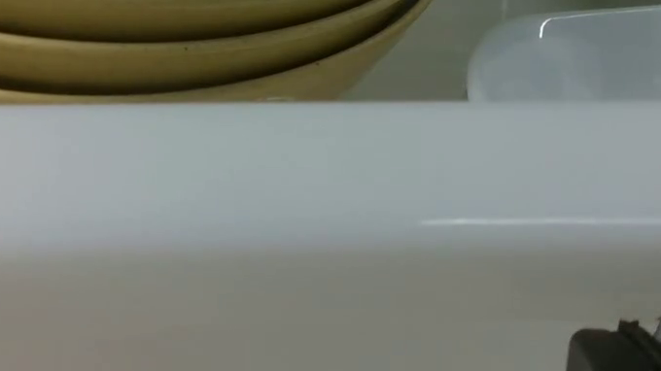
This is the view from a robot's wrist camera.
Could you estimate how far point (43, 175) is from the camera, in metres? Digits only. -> 0.111
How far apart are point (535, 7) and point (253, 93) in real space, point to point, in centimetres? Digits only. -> 25.1
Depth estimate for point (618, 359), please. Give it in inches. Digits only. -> 4.1
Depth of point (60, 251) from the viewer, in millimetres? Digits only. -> 107
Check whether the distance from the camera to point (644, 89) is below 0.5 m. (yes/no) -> Yes.
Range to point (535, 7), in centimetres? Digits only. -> 44.7
